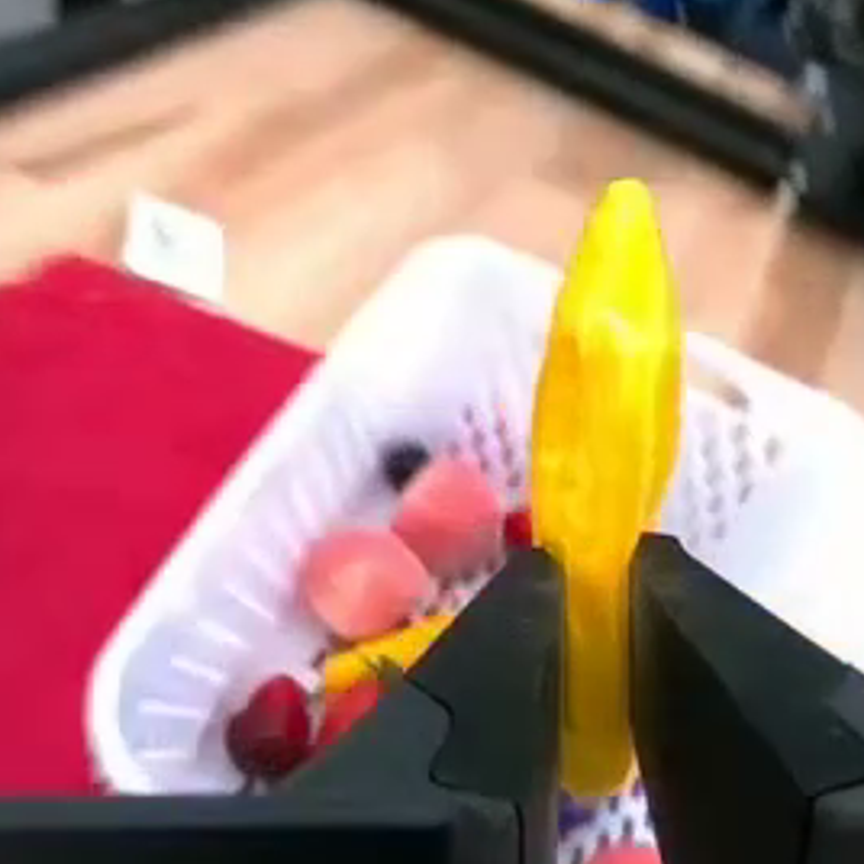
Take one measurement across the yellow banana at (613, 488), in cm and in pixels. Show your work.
True size ~ 1.4 cm
Endpoints: (531, 479), (665, 494)
Apparent size = sqrt((665 - 531)**2 + (494 - 479)**2) = 135 px
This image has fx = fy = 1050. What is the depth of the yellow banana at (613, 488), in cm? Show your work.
Depth = focal length * true size / apparent size = 1050 * 1.4 / 135 = 10.9 cm
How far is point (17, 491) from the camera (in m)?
0.31
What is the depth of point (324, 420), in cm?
26.6
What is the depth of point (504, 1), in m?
0.71
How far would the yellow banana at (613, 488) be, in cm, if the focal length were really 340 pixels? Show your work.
Depth = focal length * true size / apparent size = 340 * 1.4 / 135 = 3.5 cm
